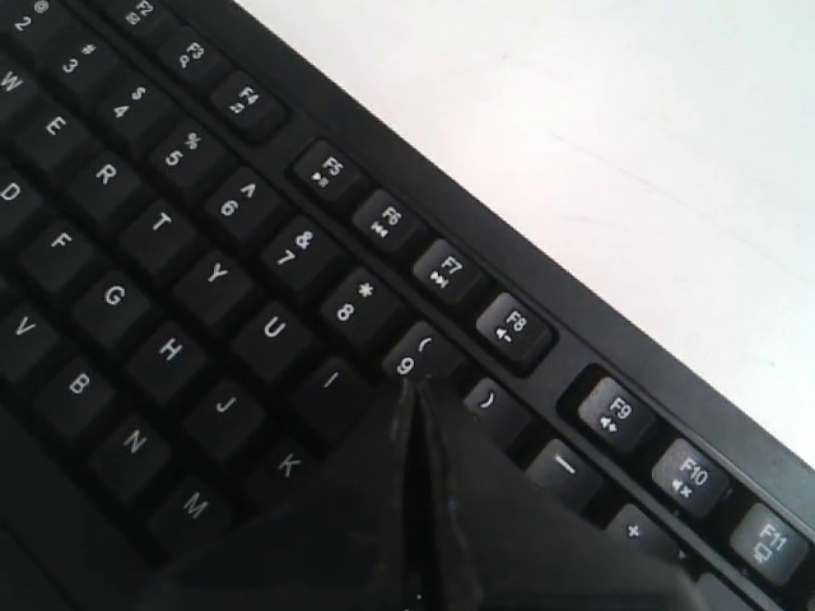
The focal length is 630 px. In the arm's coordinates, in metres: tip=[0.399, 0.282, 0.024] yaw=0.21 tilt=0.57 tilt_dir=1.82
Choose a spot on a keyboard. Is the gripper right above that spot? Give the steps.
Keyboard: pixel (231, 253)
Spot straight below the gripper: (414, 450)
Error right in the picture: about -0.044 m
Error up in the picture: about 0.044 m
Picture right, in the arm's axes = (cos(yaw), sin(yaw)) = (cos(0.21), sin(0.21)) = (0.978, 0.208)
Picture up, in the arm's axes = (-sin(yaw), cos(yaw)) = (-0.208, 0.978)
Move = error right * picture right + error up * picture up = -0.044 * (0.978, 0.208) + 0.044 * (-0.208, 0.978) = (-0.052, 0.034) m
Target = tip + move = (0.399, 0.282) + (-0.052, 0.034) = (0.347, 0.316) m
Distance to move = sqrt((-0.052)^2 + 0.034^2) = 0.062 m
Lined up (within 0.02 m)? 0.062 >= 0.02, so no
